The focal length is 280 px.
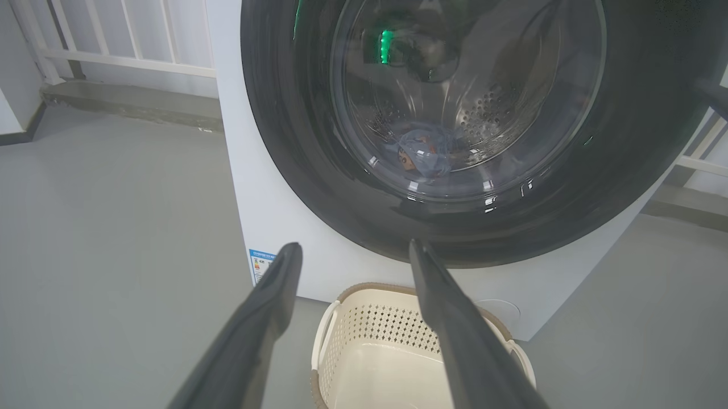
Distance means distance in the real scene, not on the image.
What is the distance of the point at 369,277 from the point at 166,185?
2.565 ft

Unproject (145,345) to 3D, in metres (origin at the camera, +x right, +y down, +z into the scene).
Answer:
(-0.407, 0.231, 0.491)

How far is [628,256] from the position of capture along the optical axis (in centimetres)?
90.7

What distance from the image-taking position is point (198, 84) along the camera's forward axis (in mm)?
1258

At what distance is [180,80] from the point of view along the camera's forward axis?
4.117 ft

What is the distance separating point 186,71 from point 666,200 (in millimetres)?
2167

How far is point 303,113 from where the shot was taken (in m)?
0.345

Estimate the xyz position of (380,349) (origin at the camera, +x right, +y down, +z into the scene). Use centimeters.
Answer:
(2.7, 26.2, 55.5)

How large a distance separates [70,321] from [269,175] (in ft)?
1.651

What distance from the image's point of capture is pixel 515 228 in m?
0.371

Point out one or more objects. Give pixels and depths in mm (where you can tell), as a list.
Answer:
- washing machine [272, 216]: 474 mm
- clothes [424, 154]

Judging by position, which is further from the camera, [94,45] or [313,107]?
[94,45]

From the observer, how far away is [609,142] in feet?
0.974

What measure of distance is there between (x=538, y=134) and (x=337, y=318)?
39.7 cm

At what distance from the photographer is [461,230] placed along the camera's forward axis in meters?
0.389

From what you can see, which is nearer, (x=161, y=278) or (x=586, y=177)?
(x=586, y=177)

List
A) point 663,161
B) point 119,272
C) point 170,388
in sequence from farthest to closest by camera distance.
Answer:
point 119,272 → point 170,388 → point 663,161

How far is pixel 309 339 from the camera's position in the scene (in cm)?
54.2
